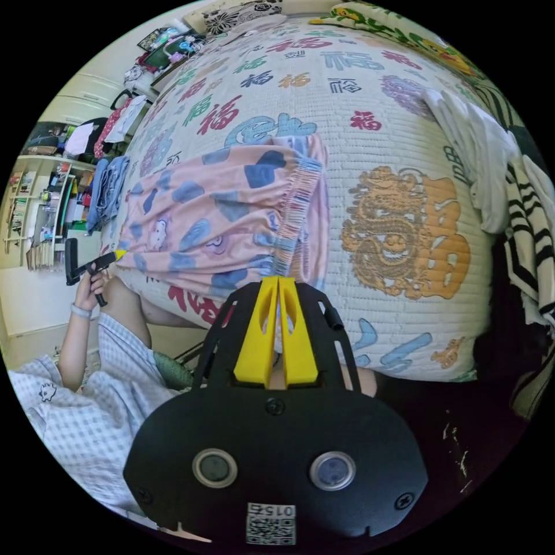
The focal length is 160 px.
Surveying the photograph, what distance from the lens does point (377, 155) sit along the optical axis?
6.17 inches

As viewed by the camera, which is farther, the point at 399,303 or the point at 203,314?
the point at 203,314

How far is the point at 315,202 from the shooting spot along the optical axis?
19.0cm

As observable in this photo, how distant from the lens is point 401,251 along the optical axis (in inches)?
6.47

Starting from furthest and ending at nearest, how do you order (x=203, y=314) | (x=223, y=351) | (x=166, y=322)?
(x=166, y=322) → (x=203, y=314) → (x=223, y=351)

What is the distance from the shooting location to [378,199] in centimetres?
16.7

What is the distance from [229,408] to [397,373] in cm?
26.3

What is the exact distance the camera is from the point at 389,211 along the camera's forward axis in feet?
0.536

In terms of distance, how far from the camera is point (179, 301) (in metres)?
0.316

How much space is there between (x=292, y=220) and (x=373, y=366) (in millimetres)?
227

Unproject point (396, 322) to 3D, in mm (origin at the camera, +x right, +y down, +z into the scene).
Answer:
(158, 51, 169)

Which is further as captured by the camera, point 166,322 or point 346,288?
point 166,322

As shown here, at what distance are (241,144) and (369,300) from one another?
32.7cm

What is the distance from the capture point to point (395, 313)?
0.170 metres

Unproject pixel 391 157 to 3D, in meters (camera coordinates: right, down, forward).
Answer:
(0.166, -0.176, 0.149)

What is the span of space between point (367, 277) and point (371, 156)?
0.172 m

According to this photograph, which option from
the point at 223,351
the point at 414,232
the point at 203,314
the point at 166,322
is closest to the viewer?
the point at 223,351

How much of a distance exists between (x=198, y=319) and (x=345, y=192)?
1.104ft

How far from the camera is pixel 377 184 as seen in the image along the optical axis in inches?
6.48

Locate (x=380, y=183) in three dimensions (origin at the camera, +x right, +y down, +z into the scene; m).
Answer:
(0.141, -0.131, 0.163)

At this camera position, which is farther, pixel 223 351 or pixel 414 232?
pixel 414 232

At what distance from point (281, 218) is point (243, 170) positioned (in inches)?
3.95

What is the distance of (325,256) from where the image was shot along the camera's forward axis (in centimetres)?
19.4
